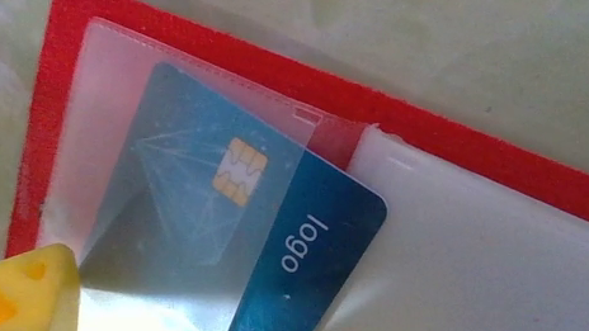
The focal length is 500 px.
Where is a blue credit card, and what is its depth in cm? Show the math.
Location: (221, 214)
Edge pixels: (117, 166), (330, 301)
Span in pixels = sqrt((330 - 117)**2 + (301 - 166)**2) = 252 px
Physical span ~ 5.4 cm
Distance = focal length * physical span / span in pixels = 500 * 5.4 / 252 = 10.7 cm
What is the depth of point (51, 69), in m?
0.115
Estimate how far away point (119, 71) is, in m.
0.106
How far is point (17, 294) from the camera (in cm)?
8.9
